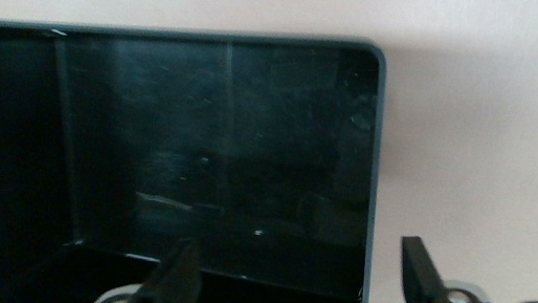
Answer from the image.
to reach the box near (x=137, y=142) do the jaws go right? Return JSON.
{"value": false}
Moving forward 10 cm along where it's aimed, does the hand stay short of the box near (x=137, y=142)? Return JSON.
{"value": true}
